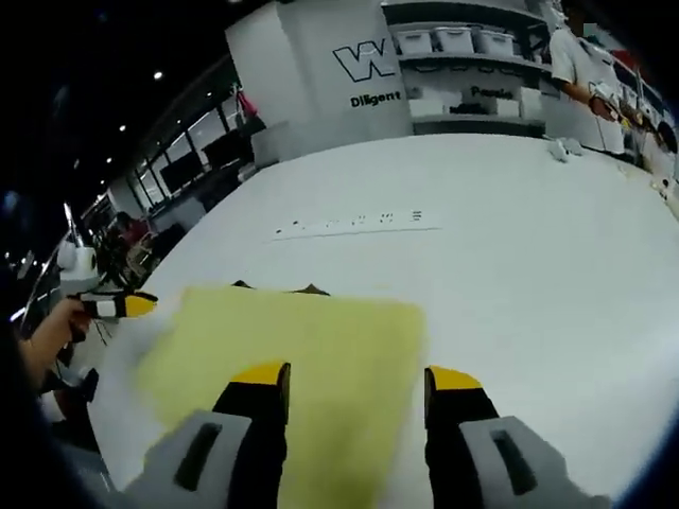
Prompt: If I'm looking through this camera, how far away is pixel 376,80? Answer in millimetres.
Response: About 1707mm.

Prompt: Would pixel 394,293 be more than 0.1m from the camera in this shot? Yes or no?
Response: Yes.

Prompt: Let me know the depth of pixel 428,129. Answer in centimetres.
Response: I'd say 183.9cm.

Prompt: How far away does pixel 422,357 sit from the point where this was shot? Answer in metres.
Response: That's 0.157m.

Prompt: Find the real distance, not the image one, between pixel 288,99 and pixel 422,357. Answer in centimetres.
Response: My estimate is 252.1cm.

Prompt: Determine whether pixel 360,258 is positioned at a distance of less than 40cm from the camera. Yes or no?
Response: Yes.

